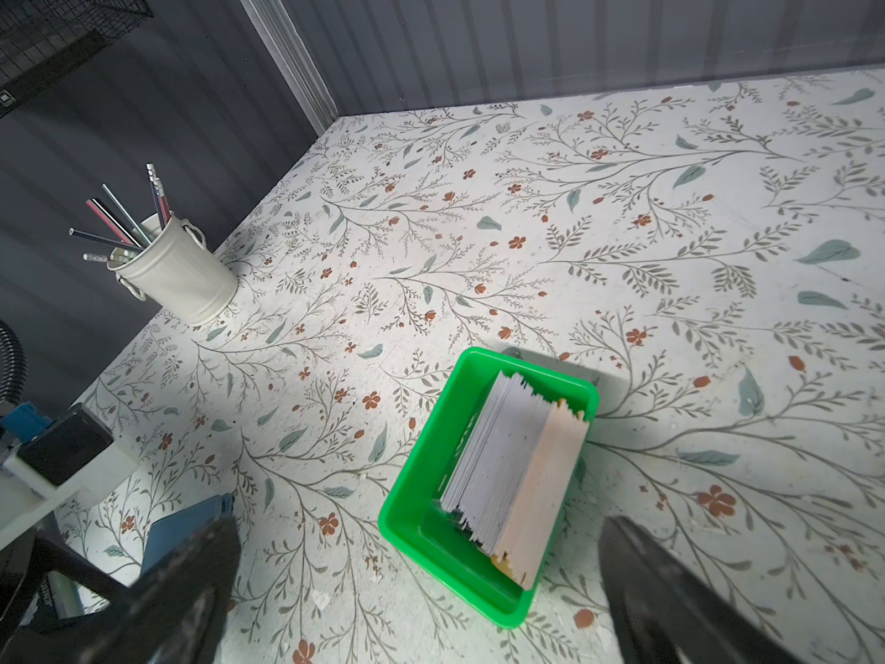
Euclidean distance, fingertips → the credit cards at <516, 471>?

127 millimeters.

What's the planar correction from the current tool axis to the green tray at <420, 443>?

Right by 2 millimeters and down by 90 millimeters.

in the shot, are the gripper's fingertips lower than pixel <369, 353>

Yes.

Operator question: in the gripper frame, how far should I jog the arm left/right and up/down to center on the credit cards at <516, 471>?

Right by 56 millimeters and down by 74 millimeters.

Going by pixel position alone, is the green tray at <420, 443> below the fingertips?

No.

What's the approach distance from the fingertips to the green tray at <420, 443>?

126 millimeters.

